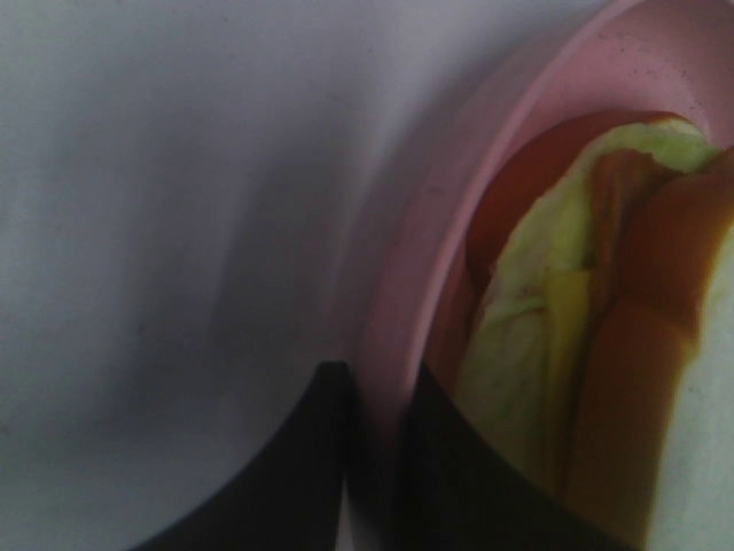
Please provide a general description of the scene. A pink dish with a curved rim sits on a plain grey surface, partly cut off by the right side of the view. Inside it are what appear to be pieces of bread with pale green lettuce and a yellow layer. Dark gripper fingers reach in from the bottom, and the lighting is dim.
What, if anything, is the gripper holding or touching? The dark gripper fingers appear to be positioned on either side of the rim of the pink dish, though whether they are firmly gripping it is not clear.
Q: distance between the pink plate at x=458, y=195 and pixel x=207, y=155? Round it. 7 centimetres
What is the distance between the camera and pixel x=166, y=420? Round it. 13 centimetres
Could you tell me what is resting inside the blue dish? The dish is pink rather than blue, and it contains what looks like bread with lettuce and other fillings.
